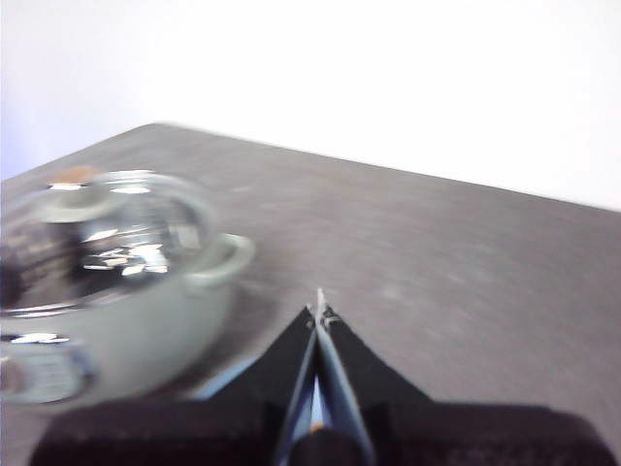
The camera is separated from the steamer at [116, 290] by 34.1 centimetres.
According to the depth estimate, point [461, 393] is 41.1 centimetres from the camera.
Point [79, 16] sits 101.4 centimetres from the camera.
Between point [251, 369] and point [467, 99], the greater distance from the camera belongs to point [467, 99].
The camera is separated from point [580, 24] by 59.6 centimetres.
